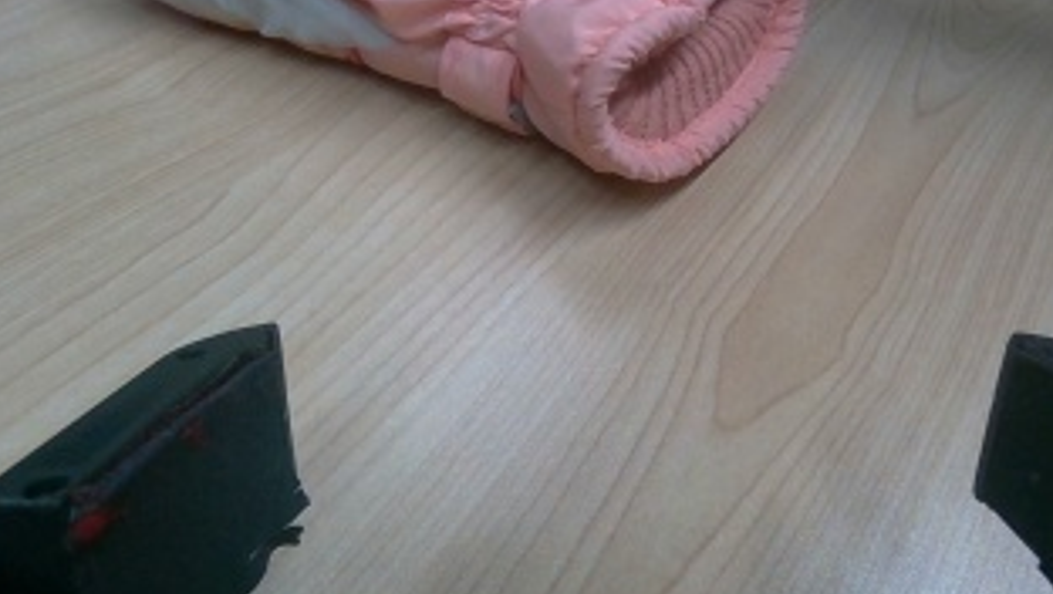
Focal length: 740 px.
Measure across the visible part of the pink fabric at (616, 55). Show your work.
Physical size ≈ 11.6 cm
Endpoints: (362, 55), (788, 55)
Size in the image = 788 - 362 = 426 px
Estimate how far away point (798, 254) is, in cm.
17.1
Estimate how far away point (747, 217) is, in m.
0.18
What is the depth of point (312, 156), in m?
0.19
